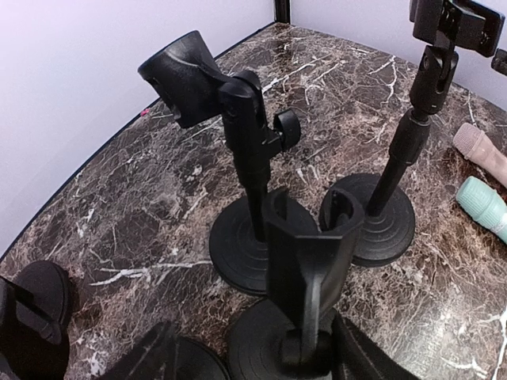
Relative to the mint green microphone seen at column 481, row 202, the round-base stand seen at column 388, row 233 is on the left in the image.
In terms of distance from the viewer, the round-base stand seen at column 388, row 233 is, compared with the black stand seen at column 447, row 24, farther.
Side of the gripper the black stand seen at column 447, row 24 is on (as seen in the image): right
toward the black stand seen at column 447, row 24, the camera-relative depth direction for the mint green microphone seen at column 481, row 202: closer
